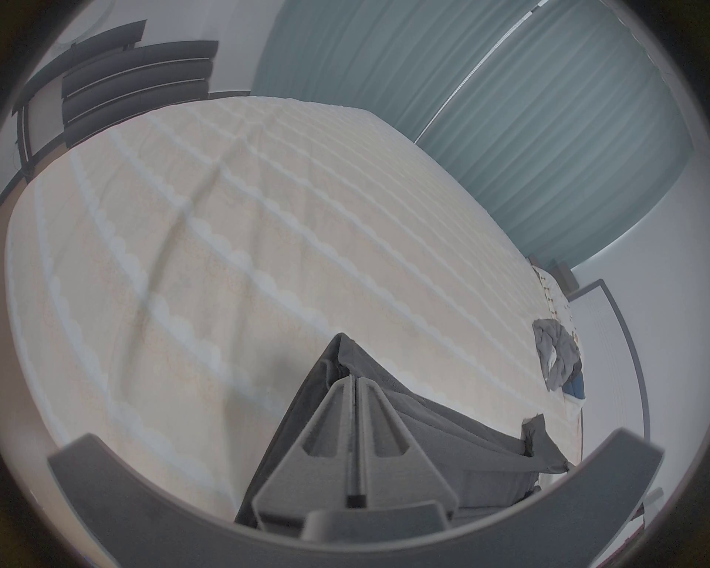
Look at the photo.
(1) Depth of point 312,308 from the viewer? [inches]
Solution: Around 6.8 in.
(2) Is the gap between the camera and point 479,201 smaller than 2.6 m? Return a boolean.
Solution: True
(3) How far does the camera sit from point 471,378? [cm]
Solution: Around 22.9 cm.
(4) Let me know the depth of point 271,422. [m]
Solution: Around 0.113 m.
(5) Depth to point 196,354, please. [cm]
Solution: Around 10.8 cm.
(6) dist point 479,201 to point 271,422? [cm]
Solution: Around 168.6 cm.
